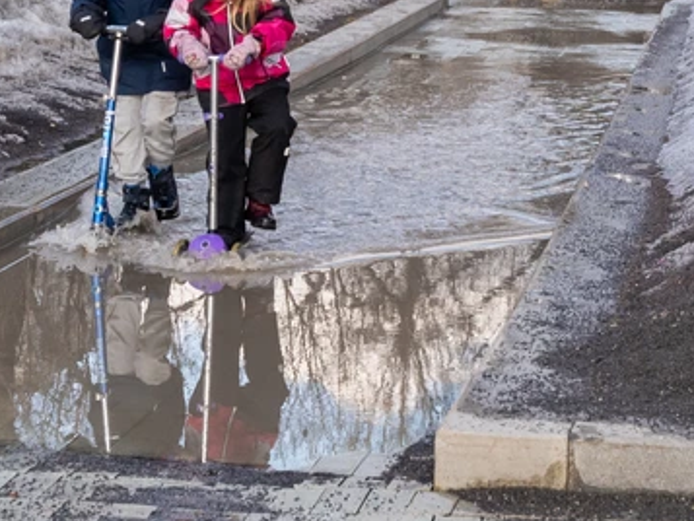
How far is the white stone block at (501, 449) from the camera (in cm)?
564.5
